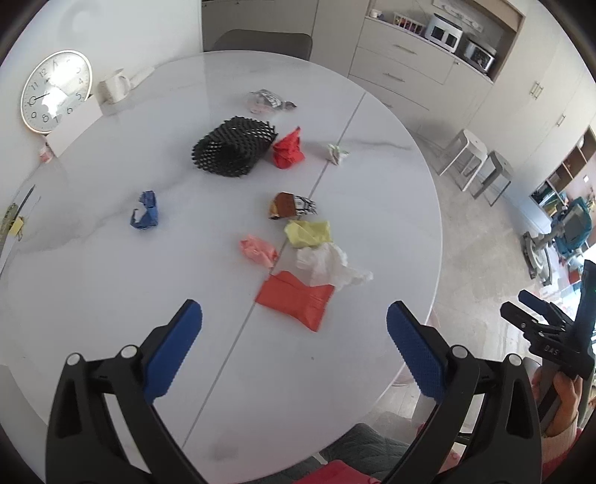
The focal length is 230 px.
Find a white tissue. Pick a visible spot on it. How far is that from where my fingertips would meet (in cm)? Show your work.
Where the fingertips would meet: pixel (293, 302), depth: about 13.1 cm
White tissue: pixel (327, 261), depth: about 27.5 cm
Forward = object depth - fingertip depth = 27.5 - 13.1 = 14.4 cm
Right of the fingertips: about 4.1 cm
Down from the fingertips: about -1.2 cm
Distance = sqrt(forward^2 + right^2 + down^2) = sqrt(14.4^2 + 4.1^2 + (-1.2)^2) = 15.0 cm
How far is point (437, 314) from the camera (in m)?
1.073
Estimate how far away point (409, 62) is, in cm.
125.3
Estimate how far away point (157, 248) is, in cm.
28.2
